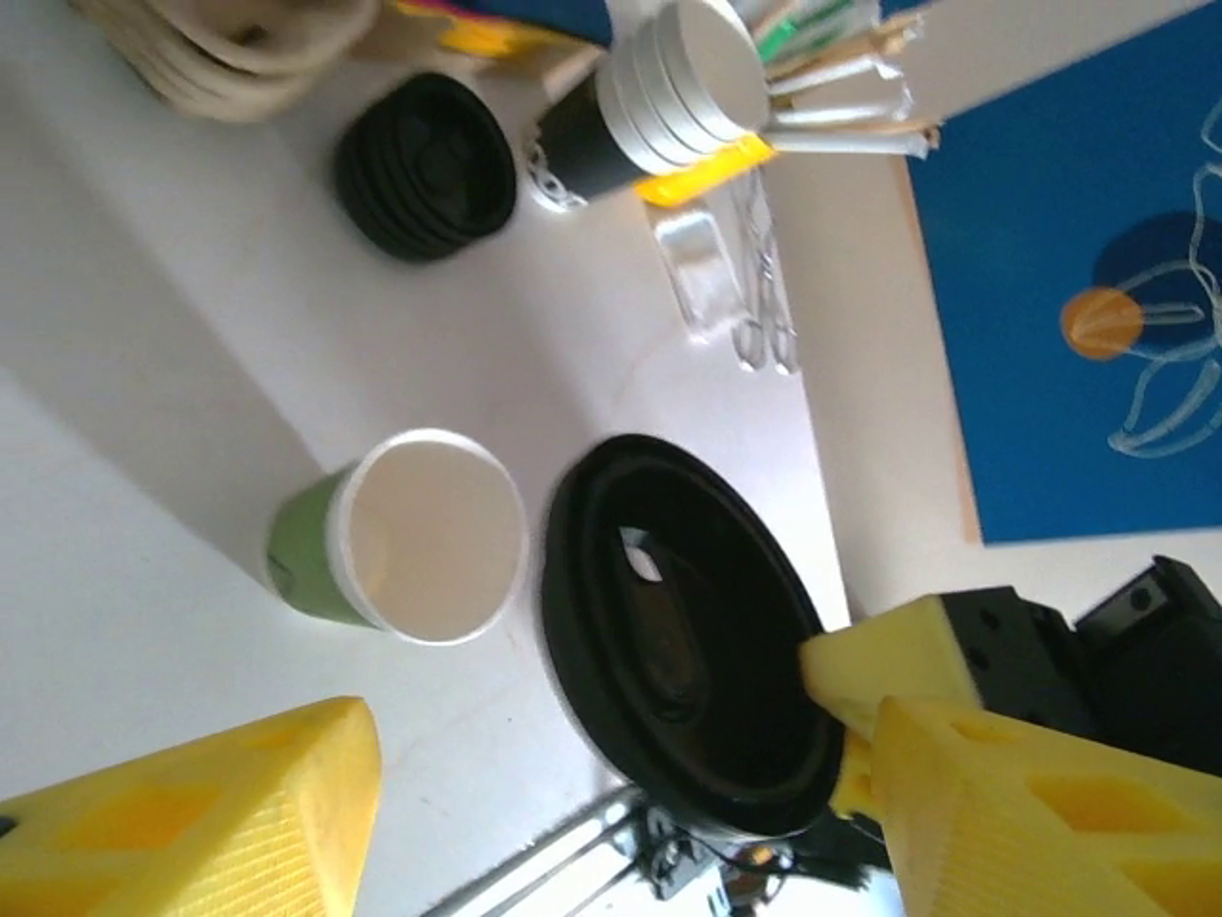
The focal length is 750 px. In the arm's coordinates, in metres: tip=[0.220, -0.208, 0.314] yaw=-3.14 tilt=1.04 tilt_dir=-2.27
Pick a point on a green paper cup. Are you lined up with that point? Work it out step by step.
Green paper cup: at (409, 543)
Spot straight below the gripper: (53, 690)
Error right in the picture ≈ 0.135 m
Error up in the picture ≈ 0.070 m
Picture right, in the arm's axes = (cos(yaw), sin(yaw)) = (cos(-3.14), sin(-3.14)) = (-1.000, -0.002)
Picture up, in the arm's axes = (-sin(yaw), cos(yaw)) = (0.002, -1.000)
Move = error right × picture right + error up × picture up = 0.135 × (-1.000, -0.002) + 0.070 × (0.002, -1.000) = (-0.135, -0.070) m
Target = tip + move = (0.220, -0.208) + (-0.135, -0.070) = (0.085, -0.278) m
Distance to move = √((-0.135)² + (-0.070)²) = 0.152 m
Lined up (within 0.02 m)? 0.152 ≥ 0.02, so no
